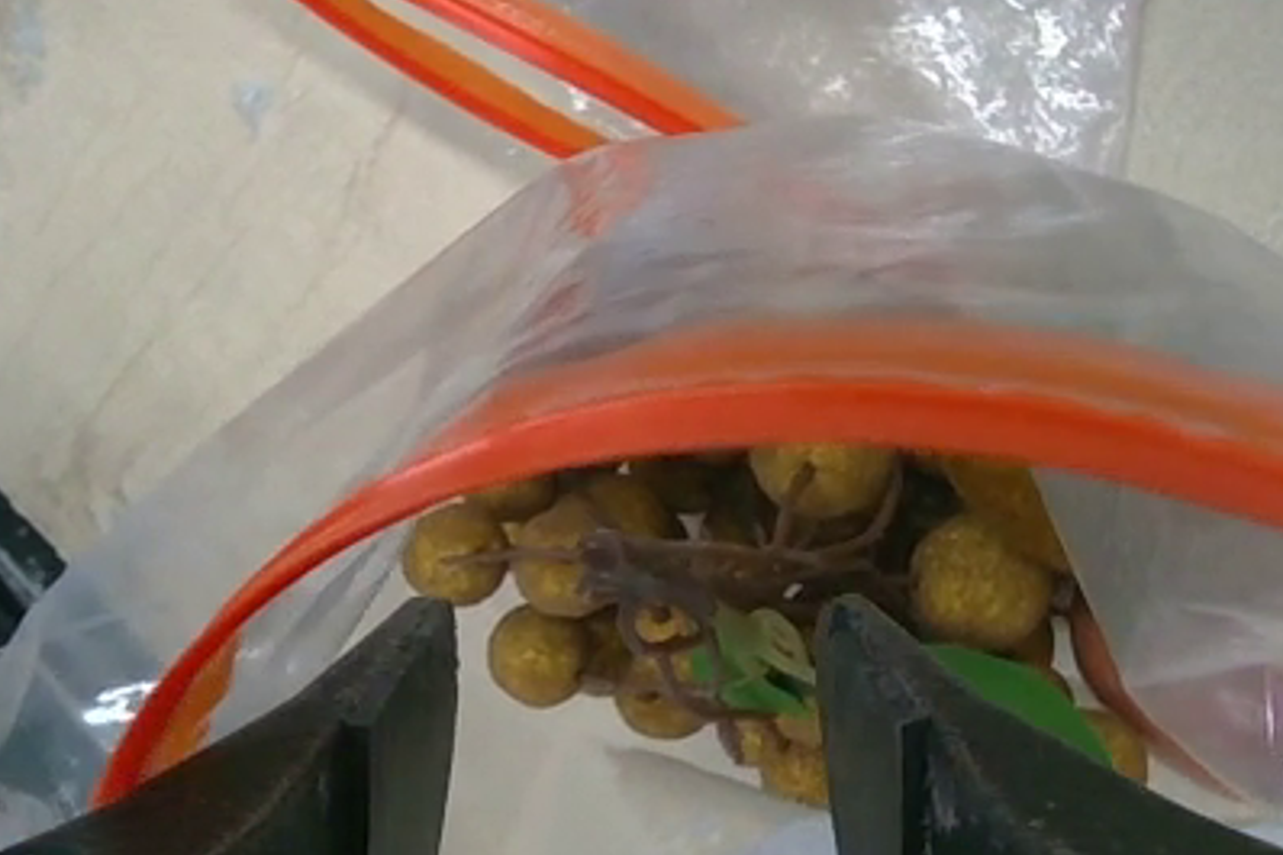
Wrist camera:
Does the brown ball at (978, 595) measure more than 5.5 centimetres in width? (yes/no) No
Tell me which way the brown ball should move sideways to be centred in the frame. Left
